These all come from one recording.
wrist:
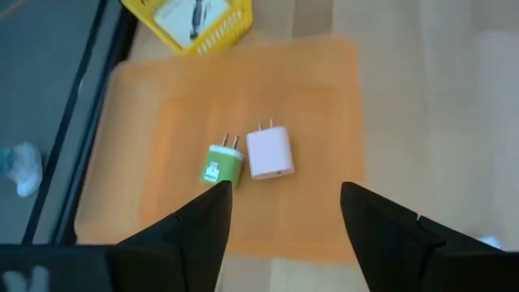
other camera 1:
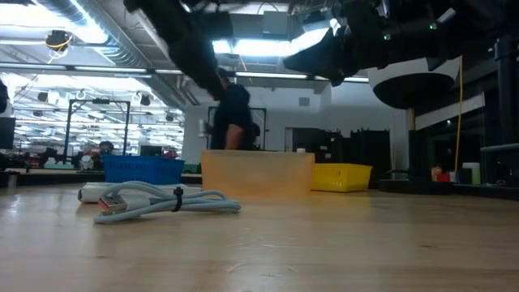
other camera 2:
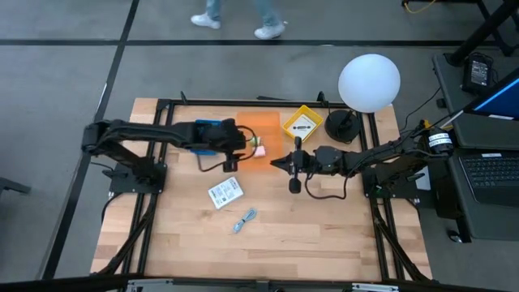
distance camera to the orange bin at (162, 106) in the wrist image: 33 cm
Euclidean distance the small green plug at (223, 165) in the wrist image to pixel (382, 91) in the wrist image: 18 cm
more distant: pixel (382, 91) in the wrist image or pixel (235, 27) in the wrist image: Pixel (235, 27) in the wrist image
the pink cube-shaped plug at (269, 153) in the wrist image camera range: 25 cm
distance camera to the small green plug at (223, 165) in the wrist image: 25 cm
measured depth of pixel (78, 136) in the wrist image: 35 cm
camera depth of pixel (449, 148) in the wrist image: 23 cm
